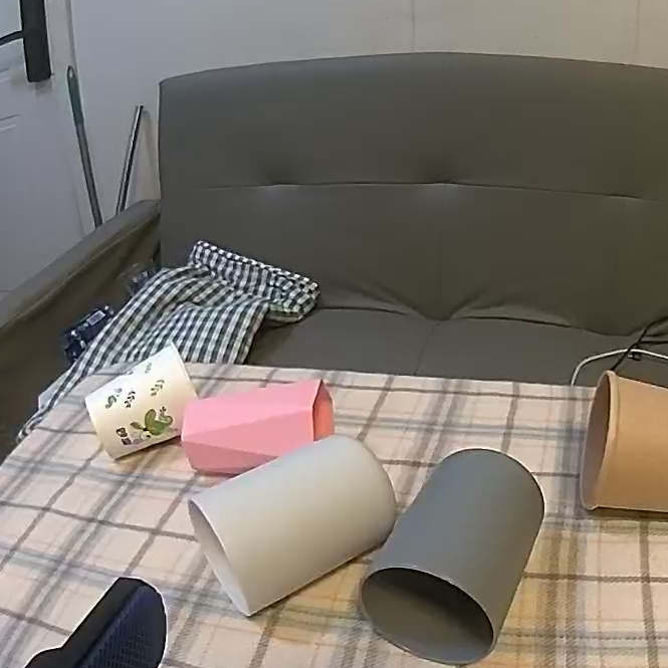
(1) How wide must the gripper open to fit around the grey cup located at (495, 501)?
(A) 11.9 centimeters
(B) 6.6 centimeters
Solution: (B) 6.6 centimeters
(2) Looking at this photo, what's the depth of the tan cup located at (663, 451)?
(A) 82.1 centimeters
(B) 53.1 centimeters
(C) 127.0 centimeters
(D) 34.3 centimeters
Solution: (D) 34.3 centimeters
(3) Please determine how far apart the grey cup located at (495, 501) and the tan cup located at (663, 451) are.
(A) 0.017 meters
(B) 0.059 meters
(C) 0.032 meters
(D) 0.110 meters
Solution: (D) 0.110 meters
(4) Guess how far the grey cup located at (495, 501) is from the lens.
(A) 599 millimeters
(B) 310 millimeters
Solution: (B) 310 millimeters
